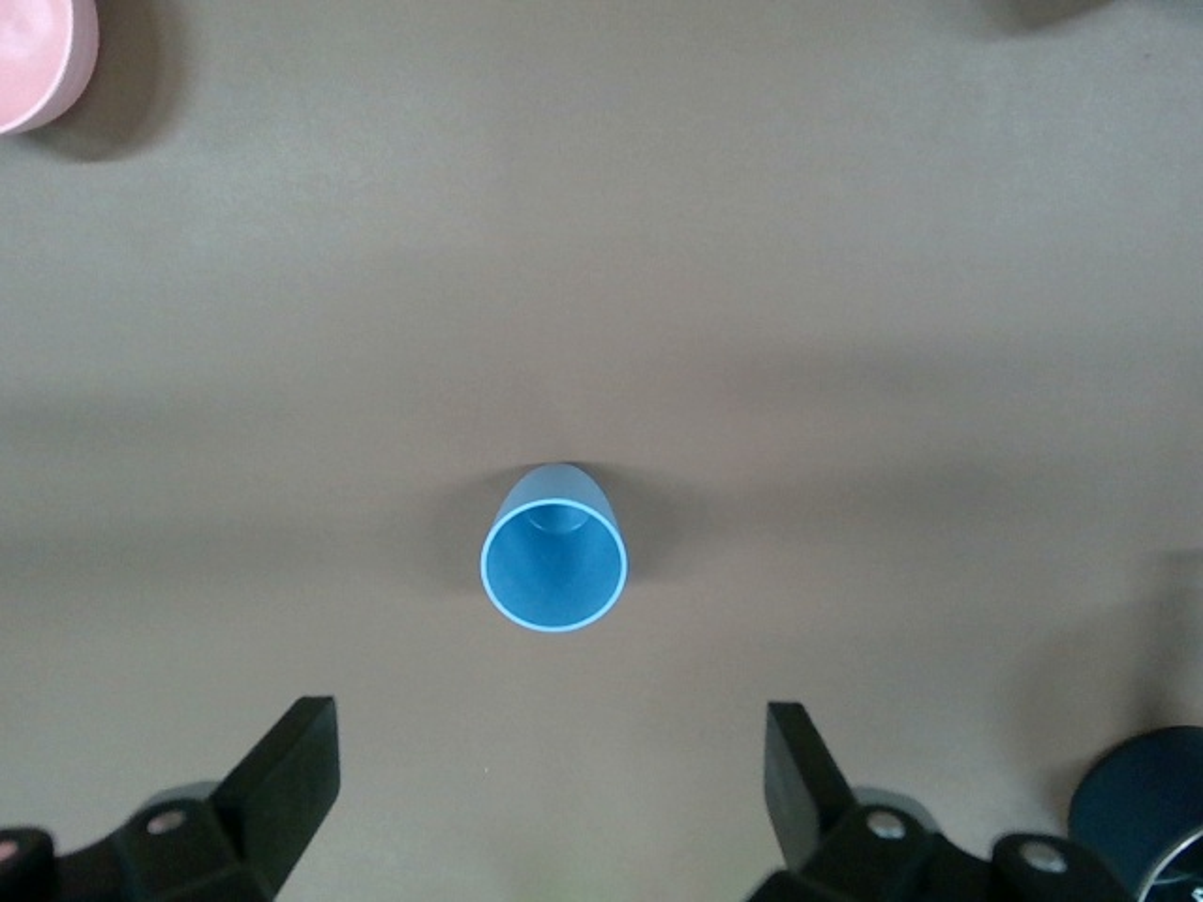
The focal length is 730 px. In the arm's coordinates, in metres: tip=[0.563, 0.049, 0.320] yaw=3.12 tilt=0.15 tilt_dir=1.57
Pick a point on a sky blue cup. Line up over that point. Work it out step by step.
Sky blue cup: pixel (553, 555)
Going straight down, the gripper lands at: (582, 416)
Offset right in the picture: about -0.020 m
Offset up in the picture: about -0.087 m
Picture right, in the arm's axes = (cos(yaw), sin(yaw)) = (cos(3.12), sin(3.12)) = (-1.000, 0.022)
Picture up, in the arm's axes = (-sin(yaw), cos(yaw)) = (-0.022, -1.000)
Move = offset right * picture right + offset up * picture up = -0.020 * (-1.000, 0.022) + (-0.087) * (-0.022, -1.000) = (0.022, 0.087) m
Target = tip + move = (0.563, 0.049) + (0.022, 0.087) = (0.585, 0.136) m
Length of the move = sqrt(0.022^2 + 0.087^2) = 0.090 m
Lined up already (within 0.02 m)? 0.090 >= 0.02, so no
